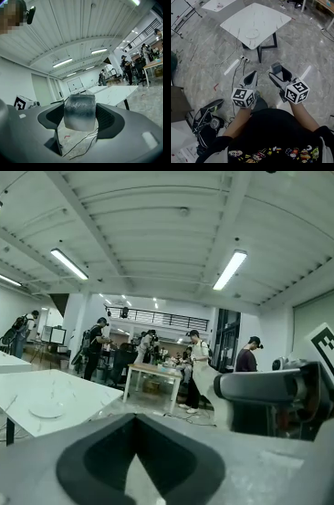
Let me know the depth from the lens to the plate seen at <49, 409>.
approx. 0.40m
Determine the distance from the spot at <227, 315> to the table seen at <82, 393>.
approx. 6.74m
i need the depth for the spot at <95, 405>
approx. 0.59m
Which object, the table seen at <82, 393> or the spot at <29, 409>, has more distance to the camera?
the table seen at <82, 393>
